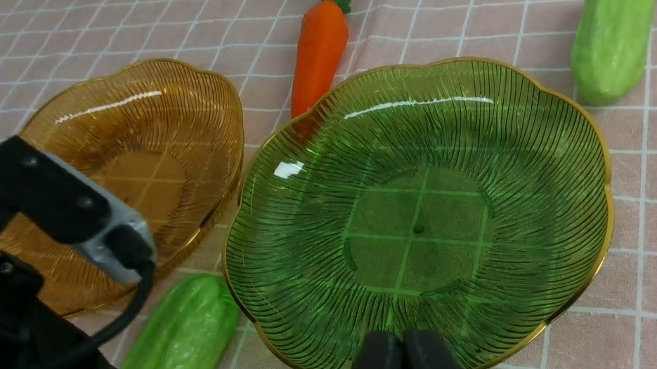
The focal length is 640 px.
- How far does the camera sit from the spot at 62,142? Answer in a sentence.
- The spot at 62,142 sits 57.6 centimeters from the camera.
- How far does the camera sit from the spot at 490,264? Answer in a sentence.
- The spot at 490,264 sits 39.3 centimeters from the camera.
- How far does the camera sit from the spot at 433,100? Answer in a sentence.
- The spot at 433,100 sits 47.1 centimeters from the camera.
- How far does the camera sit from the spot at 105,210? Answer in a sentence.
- The spot at 105,210 sits 31.8 centimeters from the camera.
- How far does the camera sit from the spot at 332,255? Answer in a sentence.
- The spot at 332,255 sits 43.9 centimeters from the camera.
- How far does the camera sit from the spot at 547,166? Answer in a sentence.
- The spot at 547,166 sits 41.6 centimeters from the camera.
